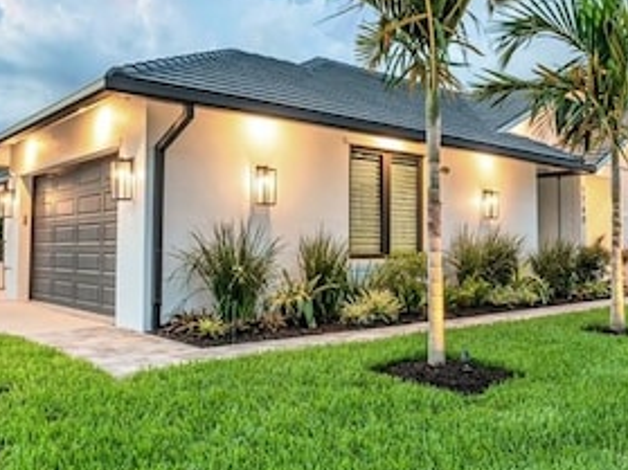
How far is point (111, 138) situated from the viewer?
9188 mm

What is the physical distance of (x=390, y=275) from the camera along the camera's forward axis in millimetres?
9543

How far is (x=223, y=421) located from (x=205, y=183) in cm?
503

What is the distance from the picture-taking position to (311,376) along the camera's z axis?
5422 millimetres

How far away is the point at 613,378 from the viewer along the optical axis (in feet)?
17.5

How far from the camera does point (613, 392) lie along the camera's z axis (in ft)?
16.0

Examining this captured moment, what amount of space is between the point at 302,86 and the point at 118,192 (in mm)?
3895

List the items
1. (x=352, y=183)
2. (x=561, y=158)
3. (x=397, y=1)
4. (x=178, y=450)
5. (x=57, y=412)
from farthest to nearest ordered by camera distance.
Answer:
1. (x=561, y=158)
2. (x=352, y=183)
3. (x=397, y=1)
4. (x=57, y=412)
5. (x=178, y=450)

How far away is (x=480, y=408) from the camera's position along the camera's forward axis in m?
4.49

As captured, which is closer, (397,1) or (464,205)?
(397,1)

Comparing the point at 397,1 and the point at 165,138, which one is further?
the point at 165,138

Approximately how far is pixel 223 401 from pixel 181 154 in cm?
461

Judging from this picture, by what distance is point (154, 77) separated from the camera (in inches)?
303

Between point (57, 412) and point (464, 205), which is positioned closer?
point (57, 412)

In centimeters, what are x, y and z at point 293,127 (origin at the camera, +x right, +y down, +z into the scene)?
(-29, -171, 951)

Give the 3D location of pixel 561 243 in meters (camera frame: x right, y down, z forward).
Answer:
(5.30, 0.18, 12.64)

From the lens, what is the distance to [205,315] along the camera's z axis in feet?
27.3

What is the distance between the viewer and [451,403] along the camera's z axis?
4615mm

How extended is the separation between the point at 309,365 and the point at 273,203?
393 cm

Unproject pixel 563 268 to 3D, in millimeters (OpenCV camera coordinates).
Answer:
(5041, 663, 11939)

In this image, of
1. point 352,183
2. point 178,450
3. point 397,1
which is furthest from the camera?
point 352,183

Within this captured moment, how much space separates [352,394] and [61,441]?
2067 millimetres

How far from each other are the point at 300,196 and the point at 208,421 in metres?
5.79
